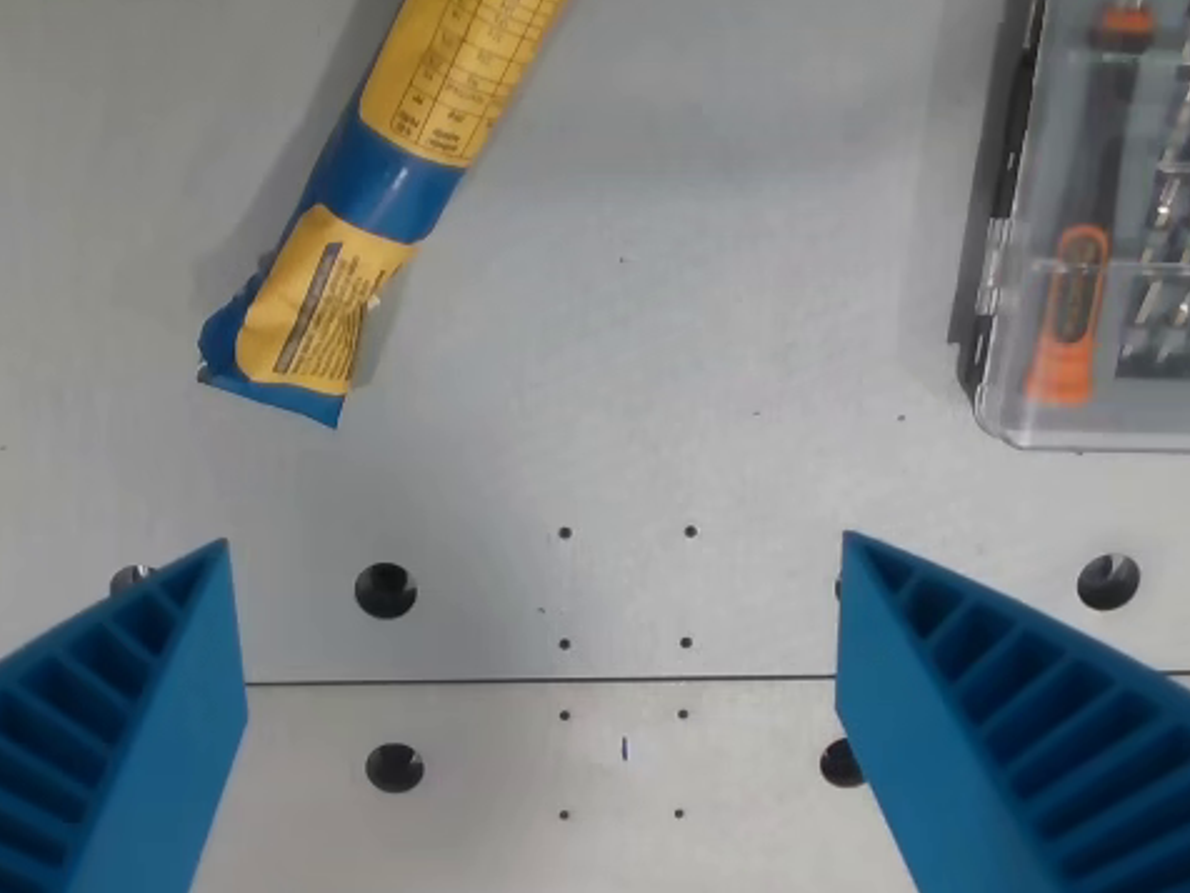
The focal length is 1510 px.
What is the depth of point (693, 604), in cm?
44.9
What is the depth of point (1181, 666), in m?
0.46
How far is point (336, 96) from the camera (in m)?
0.38
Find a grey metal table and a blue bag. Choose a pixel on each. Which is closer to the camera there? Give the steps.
Grey metal table: at (743, 318), depth: about 41.1 cm
Blue bag: at (398, 163), depth: about 35.6 cm
Compare the depths: 35.6 < 41.1
Closer: blue bag
